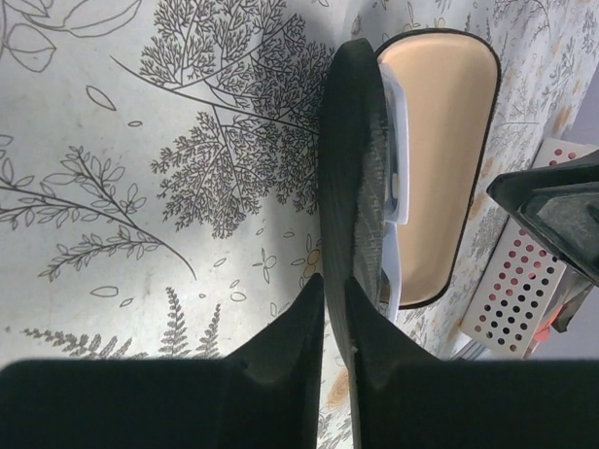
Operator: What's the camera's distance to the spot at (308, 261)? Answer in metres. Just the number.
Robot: 0.214
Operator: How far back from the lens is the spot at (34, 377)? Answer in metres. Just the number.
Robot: 0.035
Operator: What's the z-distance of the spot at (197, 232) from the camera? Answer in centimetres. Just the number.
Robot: 15.4
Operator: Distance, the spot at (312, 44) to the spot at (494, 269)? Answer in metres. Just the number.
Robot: 0.438
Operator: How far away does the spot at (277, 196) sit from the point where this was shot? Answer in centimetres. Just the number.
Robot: 17.8
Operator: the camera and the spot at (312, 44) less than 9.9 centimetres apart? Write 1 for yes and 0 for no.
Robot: 0
